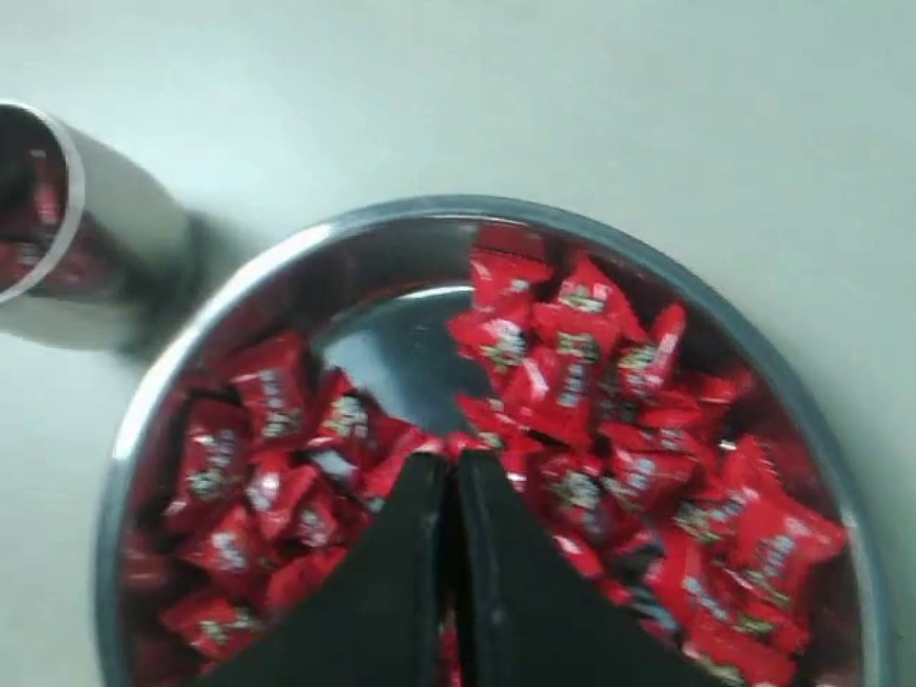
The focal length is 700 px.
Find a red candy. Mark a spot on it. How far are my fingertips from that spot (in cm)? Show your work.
Where the fingertips would meet: at (452, 501), depth ≈ 12.0 cm
Red candy: at (218, 435), depth ≈ 24.3 cm
Forward = object depth - fingertip depth = 24.3 - 12.0 = 12.3 cm
Right of the fingertips ≈ -8.1 cm
Down from the fingertips ≈ 1.0 cm
Distance = √(forward² + right² + down²) = √(12.3² + (-8.1)² + 1.0²) = 14.8 cm
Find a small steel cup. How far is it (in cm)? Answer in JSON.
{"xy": [96, 246], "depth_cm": 21.4}
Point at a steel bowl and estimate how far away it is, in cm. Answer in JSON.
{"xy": [369, 279], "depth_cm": 25.3}
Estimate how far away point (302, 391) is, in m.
0.25
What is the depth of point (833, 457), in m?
0.20
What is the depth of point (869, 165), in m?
0.25
